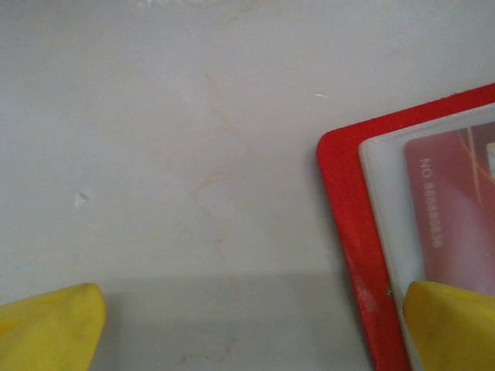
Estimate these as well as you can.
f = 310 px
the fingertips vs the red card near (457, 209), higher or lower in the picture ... lower
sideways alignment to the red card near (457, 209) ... 6.5 centimetres right
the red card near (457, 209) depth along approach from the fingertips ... 1.4 centimetres
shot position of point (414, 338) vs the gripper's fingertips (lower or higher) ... lower
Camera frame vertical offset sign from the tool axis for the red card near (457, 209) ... up
